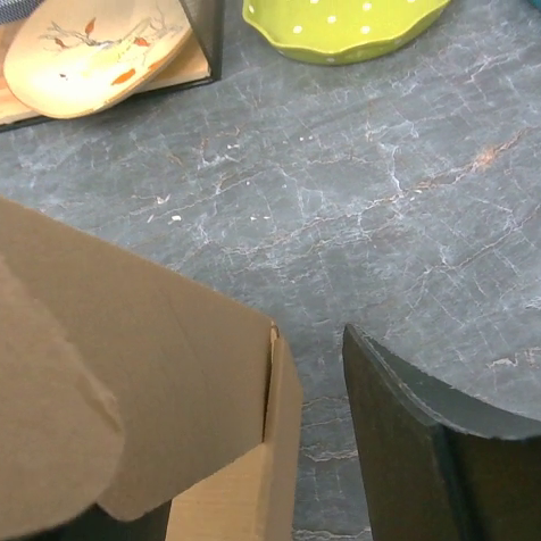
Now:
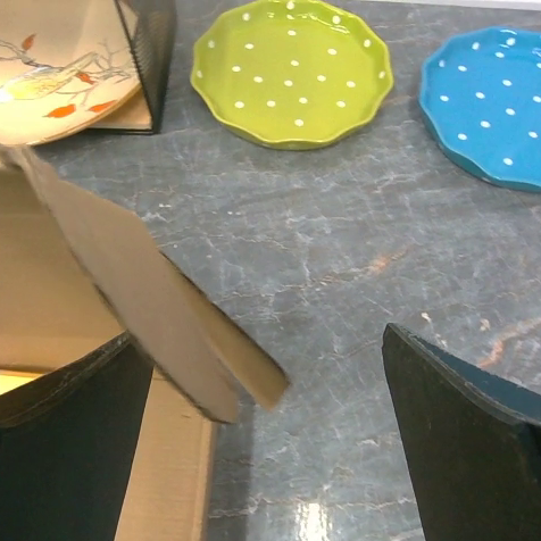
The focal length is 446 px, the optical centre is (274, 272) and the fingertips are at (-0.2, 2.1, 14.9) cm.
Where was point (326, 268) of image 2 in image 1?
[420, 175]
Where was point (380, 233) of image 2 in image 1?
[480, 125]
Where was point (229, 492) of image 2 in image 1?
[335, 432]
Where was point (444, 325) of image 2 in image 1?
out of view
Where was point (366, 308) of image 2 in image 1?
[476, 209]
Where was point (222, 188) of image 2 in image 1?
[290, 116]
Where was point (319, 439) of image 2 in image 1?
[438, 364]
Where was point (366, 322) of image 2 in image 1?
[478, 224]
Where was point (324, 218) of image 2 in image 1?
[409, 123]
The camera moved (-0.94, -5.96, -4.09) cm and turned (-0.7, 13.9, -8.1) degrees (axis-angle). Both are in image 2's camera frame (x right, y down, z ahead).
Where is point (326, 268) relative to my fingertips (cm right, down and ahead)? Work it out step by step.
In image 1: (420, 175)
Lens distortion: small
Corrected for the turn = (420, 175) rotated by (0.7, -13.9, 8.1) degrees = (319, 187)
Shift in y = 187 - 268 = -81 px
Pixels from centre = 187 - 272 = -85 px
Depth = (focal length · move down - pixels from centre · move ahead) / shift = (446 · (-5.96) - (-85) · (-4.09)) / (-81) = (-2658.16 - 347.65) / (-81) = -3005.81 / (-81) = 37.1 cm
Right of the camera = (x - centre x) · depth / focal length = (326 - 274) · 37.1 / 446 = 4.3 cm
Down from the camera = (y - centre y) · depth / focal length = (268 - 272) · 37.1 / 446 = -0.3 cm
From the fingertips = (right, down, depth) - fingertips = (4.3, -0.3, 37.1) - (-0.2, 2.1, 14.9) = (4.5, -2.4, 22.2) cm
Between the fingers? no
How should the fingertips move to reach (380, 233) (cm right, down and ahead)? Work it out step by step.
In image 1: (480, 125)
Lens distortion: small
Corrected for the turn = (480, 125) rotated by (0.7, -13.9, 8.1) degrees = (378, 152)
Shift in y = 152 - 233 = -81 px
Pixels from centre = 152 - 272 = -120 px
Depth = (focal length · move down - pixels from centre · move ahead) / shift = (446 · (-5.96) - (-120) · (-4.09)) / (-81) = (-2658.16 - 490.8) / (-81) = -3148.96 / (-81) = 38.9 cm
Right of the camera = (x - centre x) · depth / focal length = (380 - 274) · 38.9 / 446 = 9.2 cm
Down from the camera = (y - centre y) · depth / focal length = (233 - 272) · 38.9 / 446 = -3.4 cm
From the fingertips = (right, down, depth) - fingertips = (9.2, -3.4, 38.9) - (-0.2, 2.1, 14.9) = (9.4, -5.5, 24.0) cm
Between the fingers? no
